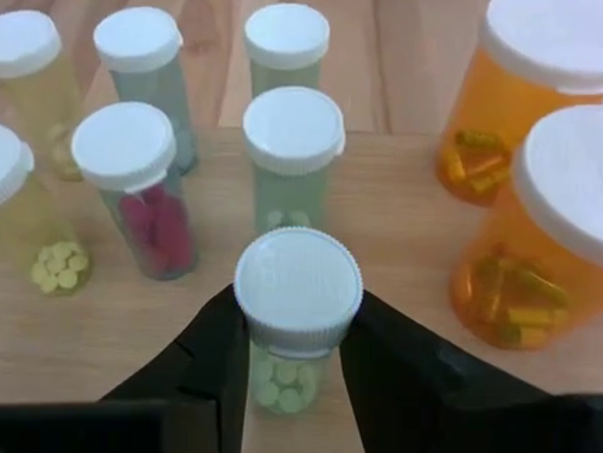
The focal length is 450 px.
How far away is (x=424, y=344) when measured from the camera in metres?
0.076

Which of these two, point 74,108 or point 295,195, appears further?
point 74,108

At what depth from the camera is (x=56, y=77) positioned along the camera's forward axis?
143mm

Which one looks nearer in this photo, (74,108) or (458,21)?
(74,108)

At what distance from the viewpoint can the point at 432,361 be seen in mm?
70

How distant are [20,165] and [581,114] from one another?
0.140m

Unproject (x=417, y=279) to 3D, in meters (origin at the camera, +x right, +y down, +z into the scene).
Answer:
(0.040, 0.019, 0.164)

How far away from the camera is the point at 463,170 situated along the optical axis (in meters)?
0.180

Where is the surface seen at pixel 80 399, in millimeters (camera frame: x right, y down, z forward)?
(-69, 54, 135)

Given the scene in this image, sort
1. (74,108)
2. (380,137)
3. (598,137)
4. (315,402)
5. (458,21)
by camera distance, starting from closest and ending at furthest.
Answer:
(598,137)
(315,402)
(74,108)
(380,137)
(458,21)

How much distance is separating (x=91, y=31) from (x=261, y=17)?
0.228m

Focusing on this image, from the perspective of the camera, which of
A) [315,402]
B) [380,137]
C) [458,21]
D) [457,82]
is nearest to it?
[315,402]

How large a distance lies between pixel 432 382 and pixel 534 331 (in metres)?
0.092

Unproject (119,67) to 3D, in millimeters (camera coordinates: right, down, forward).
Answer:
(-56, -49, 135)

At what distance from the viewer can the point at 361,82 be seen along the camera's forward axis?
0.949 feet

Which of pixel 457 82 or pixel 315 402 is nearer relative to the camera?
pixel 315 402

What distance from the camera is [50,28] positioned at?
0.452 feet

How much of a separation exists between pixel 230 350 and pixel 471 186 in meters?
0.137

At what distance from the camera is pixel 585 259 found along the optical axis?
102 millimetres

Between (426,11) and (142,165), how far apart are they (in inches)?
11.56

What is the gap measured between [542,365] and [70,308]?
6.18 inches

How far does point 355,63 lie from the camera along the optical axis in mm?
300

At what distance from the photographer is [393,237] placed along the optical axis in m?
0.173
